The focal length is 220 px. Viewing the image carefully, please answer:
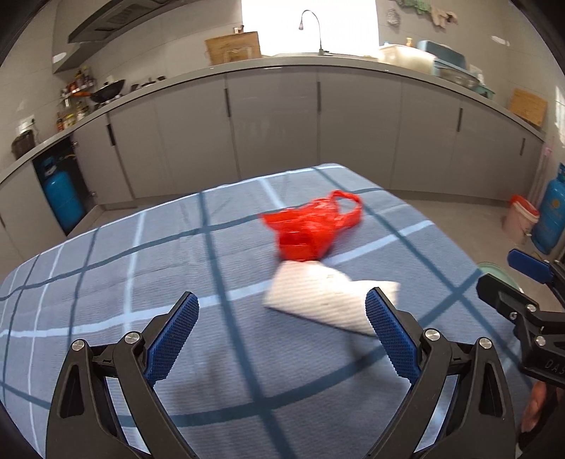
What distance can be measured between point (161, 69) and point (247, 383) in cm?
192.0

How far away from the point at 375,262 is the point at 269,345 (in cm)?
13.5

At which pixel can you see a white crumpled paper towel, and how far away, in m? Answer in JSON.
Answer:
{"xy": [325, 300], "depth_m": 0.161}

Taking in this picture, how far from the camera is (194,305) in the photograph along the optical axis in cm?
10.7

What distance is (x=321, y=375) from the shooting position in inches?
5.22

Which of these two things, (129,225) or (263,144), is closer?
(129,225)

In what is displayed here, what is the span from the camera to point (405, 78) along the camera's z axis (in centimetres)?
72.7

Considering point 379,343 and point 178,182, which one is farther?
point 178,182

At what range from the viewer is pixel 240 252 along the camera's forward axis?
0.234 metres

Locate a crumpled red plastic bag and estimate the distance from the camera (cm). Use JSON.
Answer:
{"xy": [313, 226], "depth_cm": 20.3}

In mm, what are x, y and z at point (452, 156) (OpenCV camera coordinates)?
(1019, -447, 934)

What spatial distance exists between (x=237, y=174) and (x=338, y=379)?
113.6 centimetres

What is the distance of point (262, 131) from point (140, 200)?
3.163ft

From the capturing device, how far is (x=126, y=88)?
1.204 metres

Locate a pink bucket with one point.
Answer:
(523, 219)

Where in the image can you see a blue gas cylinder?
(64, 198)

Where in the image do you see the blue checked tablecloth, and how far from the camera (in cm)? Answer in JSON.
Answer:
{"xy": [177, 268], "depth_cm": 21.6}

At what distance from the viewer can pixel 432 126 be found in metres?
0.853

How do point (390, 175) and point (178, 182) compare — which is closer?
point (390, 175)

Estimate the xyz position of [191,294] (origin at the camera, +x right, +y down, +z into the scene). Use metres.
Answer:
(-0.047, 0.034, 0.106)

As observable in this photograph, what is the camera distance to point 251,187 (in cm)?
34.1

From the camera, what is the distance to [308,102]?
2.893 feet
